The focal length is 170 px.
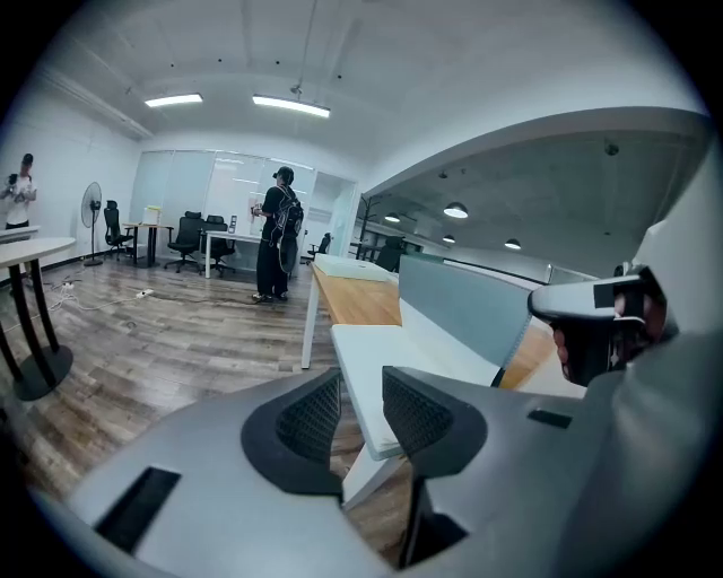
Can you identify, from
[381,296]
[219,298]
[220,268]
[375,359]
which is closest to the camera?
[375,359]

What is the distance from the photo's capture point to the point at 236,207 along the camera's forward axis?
8.994 feet

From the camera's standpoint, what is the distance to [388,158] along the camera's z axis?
2684mm

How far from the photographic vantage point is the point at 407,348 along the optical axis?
24.7 centimetres

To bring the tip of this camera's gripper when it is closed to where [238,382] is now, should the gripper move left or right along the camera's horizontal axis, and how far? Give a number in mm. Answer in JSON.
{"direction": "left", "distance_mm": 734}

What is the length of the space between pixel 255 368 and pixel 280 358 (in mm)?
200

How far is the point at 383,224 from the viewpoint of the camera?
5.502 meters

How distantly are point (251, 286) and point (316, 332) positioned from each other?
1489 millimetres

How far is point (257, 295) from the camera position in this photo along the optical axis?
6.465ft

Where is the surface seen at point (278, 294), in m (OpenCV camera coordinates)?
(-1.082, 0.122, 2.142)

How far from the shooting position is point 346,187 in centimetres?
370.3

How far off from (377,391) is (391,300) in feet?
1.288

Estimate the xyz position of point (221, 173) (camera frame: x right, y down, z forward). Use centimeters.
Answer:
(-269.3, -218.8, 243.1)

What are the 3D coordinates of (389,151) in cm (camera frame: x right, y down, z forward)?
(54.0, -246.4, 266.2)

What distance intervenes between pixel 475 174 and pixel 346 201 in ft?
9.372

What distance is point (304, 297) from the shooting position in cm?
243.4

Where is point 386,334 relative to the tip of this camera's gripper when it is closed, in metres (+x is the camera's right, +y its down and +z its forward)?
(0.037, 0.031, 0.169)

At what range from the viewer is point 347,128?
112.34 inches

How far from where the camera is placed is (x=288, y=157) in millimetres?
2824

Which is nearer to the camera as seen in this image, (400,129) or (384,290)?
(384,290)

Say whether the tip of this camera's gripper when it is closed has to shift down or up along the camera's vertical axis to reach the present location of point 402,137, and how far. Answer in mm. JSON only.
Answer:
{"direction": "up", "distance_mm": 2490}

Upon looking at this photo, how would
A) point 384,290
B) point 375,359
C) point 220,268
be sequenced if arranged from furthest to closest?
point 220,268
point 384,290
point 375,359

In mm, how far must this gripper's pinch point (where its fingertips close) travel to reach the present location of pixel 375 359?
110

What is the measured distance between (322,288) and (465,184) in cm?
433.7

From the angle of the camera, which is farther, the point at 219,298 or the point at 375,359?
the point at 219,298

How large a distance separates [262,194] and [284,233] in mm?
1867
